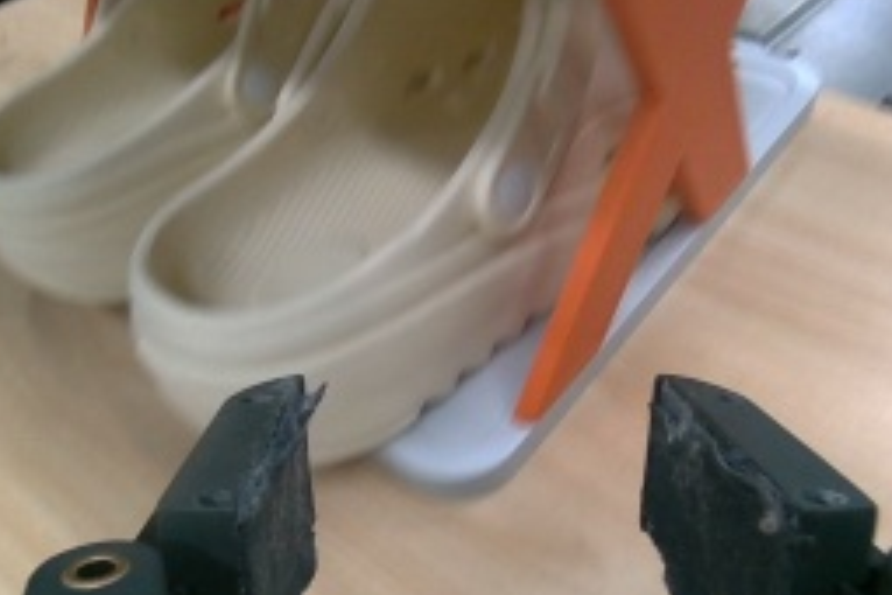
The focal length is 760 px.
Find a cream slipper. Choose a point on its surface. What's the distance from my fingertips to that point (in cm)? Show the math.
Where the fingertips would meet: pixel (478, 439), depth ≈ 11.2 cm
Cream slipper: pixel (449, 124), depth ≈ 25.5 cm
Forward = object depth - fingertip depth = 25.5 - 11.2 = 14.3 cm
Right of the fingertips ≈ 0.2 cm
Down from the fingertips ≈ -9.7 cm
Straight-line distance = sqrt(forward^2 + right^2 + down^2) = sqrt(14.3^2 + 0.2^2 + (-9.7)^2) = 17.3 cm
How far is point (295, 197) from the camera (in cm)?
24.0
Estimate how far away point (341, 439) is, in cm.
20.9
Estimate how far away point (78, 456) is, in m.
0.25
